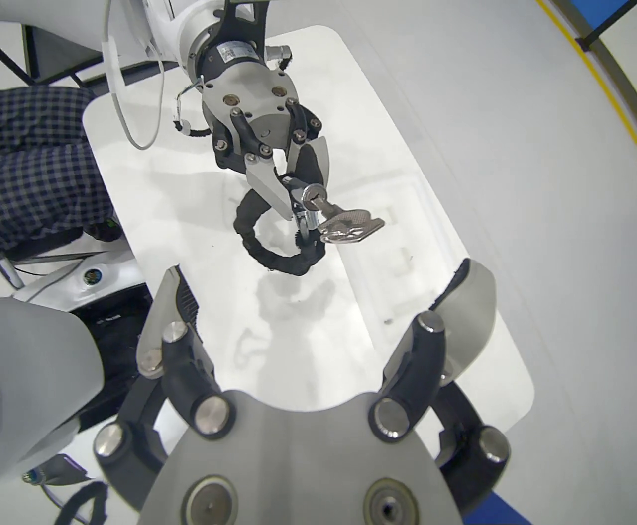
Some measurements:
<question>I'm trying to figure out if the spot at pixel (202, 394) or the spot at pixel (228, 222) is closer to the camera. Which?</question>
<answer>spot at pixel (202, 394)</answer>
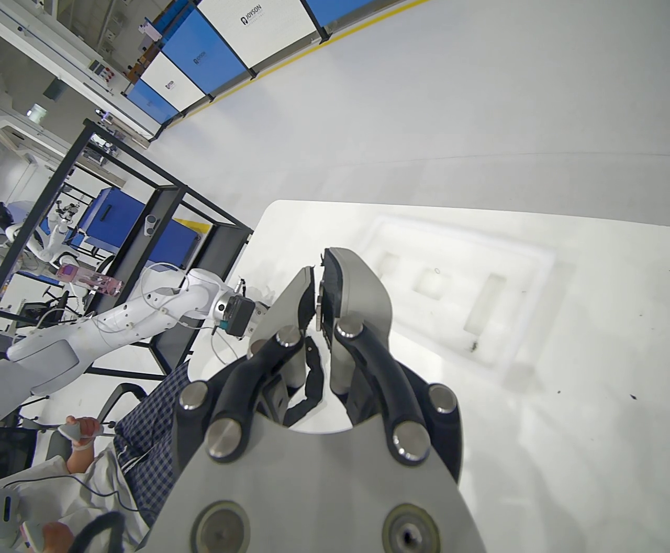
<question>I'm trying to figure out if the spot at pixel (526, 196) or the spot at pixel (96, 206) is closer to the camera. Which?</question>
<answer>spot at pixel (526, 196)</answer>
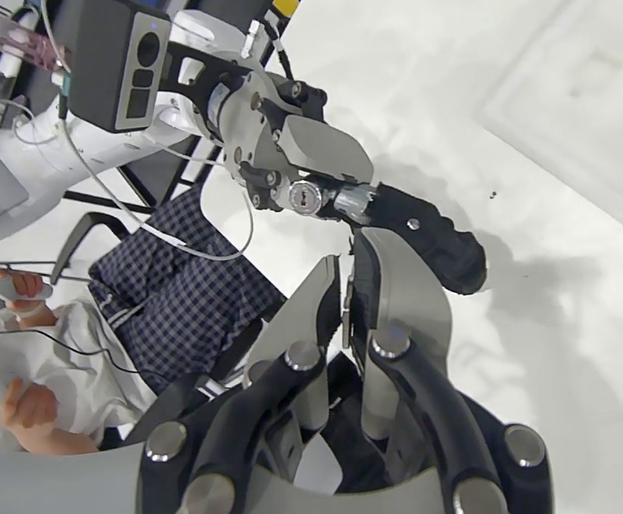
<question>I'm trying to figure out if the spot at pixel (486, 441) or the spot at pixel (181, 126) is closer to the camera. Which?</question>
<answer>spot at pixel (486, 441)</answer>
